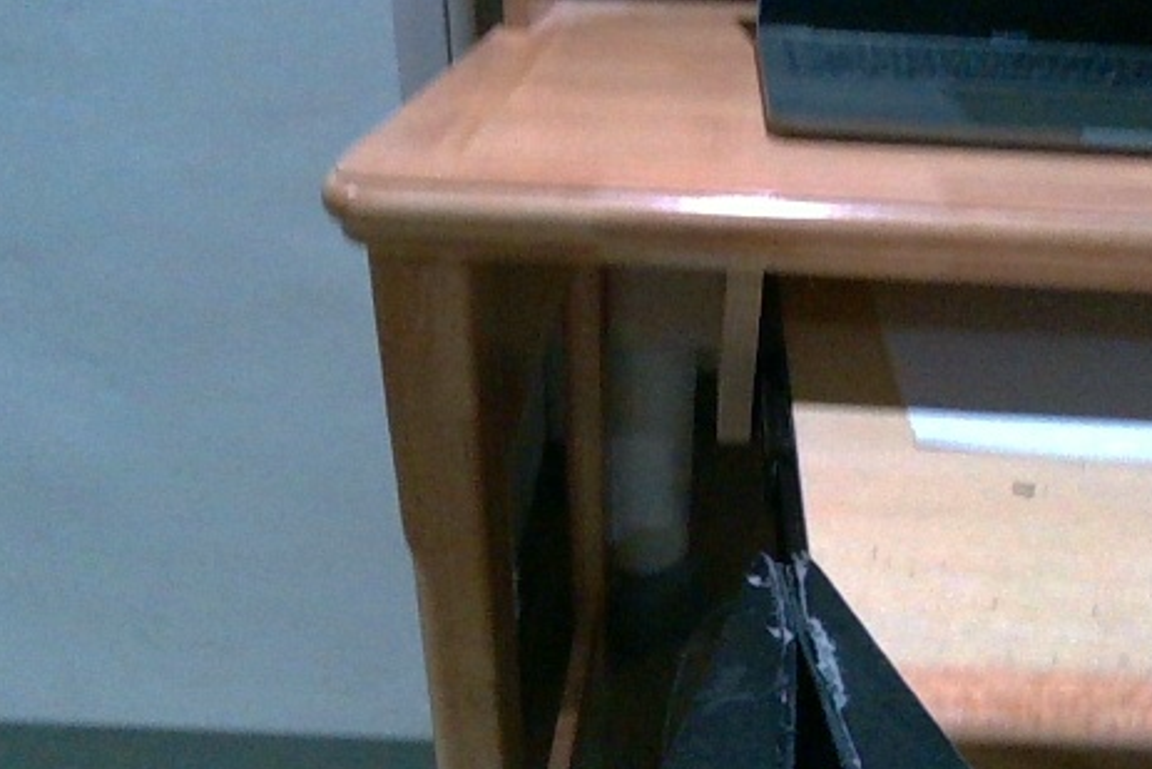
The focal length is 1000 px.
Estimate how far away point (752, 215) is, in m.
0.341
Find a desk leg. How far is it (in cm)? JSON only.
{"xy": [449, 449], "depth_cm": 40.8}
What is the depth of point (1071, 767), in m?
0.230
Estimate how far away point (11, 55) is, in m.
0.597
